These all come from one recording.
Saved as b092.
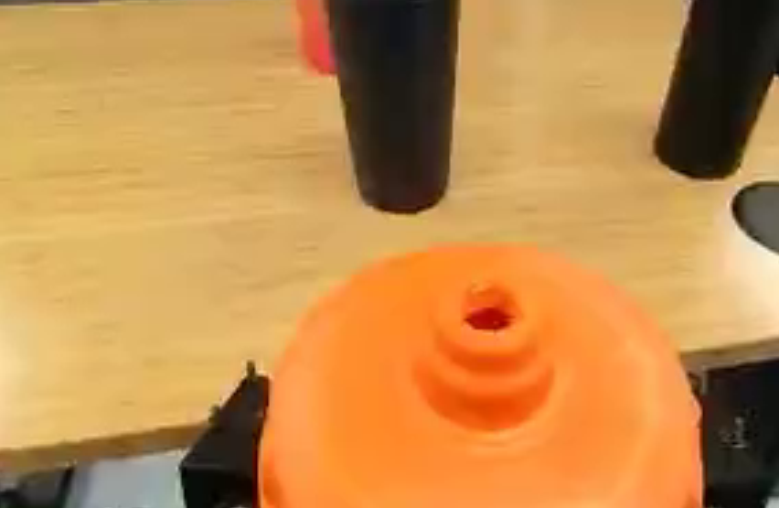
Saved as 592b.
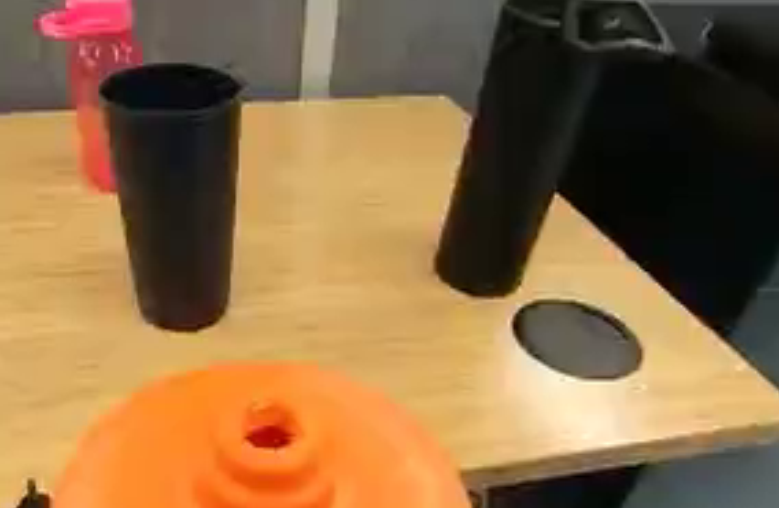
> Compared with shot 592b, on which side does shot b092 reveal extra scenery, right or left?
Left.
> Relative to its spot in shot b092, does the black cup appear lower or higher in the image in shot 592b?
Lower.
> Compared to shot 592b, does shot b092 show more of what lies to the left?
Yes.
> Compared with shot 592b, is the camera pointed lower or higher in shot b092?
Lower.
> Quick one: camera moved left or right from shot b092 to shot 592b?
Right.
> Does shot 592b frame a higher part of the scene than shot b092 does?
Yes.
